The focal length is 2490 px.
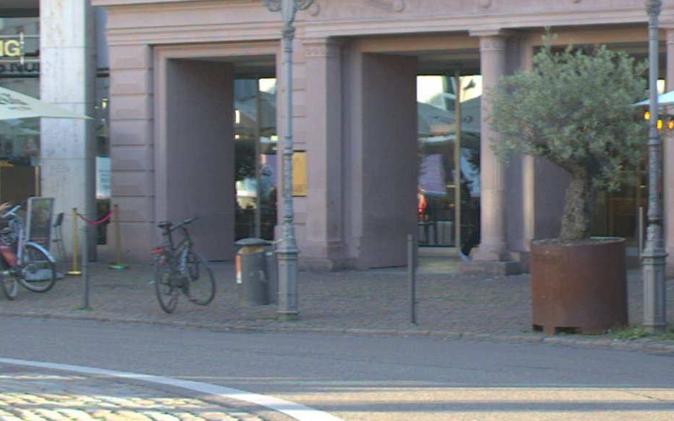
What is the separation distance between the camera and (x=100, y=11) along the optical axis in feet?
127

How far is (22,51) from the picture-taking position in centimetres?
3909

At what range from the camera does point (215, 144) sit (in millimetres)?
38136

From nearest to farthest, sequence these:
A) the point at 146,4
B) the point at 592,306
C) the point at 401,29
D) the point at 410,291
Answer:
the point at 592,306, the point at 410,291, the point at 401,29, the point at 146,4

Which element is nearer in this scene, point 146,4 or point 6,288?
point 6,288

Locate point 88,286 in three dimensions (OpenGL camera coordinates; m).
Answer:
(-3.14, -0.96, -31.67)

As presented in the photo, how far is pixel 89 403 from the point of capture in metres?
15.9

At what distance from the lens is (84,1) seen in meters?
38.8

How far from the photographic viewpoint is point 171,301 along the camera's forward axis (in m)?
29.3

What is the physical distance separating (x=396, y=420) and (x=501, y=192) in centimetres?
2295

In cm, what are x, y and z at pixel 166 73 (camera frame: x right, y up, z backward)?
(-257, 206, -3766)

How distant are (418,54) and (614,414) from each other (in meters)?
21.5

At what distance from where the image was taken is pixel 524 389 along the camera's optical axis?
17157mm

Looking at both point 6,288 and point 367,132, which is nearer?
point 6,288

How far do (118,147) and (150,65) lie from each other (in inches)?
72.1

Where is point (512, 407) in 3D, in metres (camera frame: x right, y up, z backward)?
(1.10, -1.23, -15.62)

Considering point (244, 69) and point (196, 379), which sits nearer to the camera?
point (196, 379)

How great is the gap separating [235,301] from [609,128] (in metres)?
6.82

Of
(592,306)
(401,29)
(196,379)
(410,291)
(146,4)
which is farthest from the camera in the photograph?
(146,4)

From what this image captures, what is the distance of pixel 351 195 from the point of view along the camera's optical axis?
35515mm

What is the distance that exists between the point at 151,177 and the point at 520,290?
892cm

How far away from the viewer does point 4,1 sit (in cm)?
4161

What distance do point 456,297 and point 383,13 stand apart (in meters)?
6.37
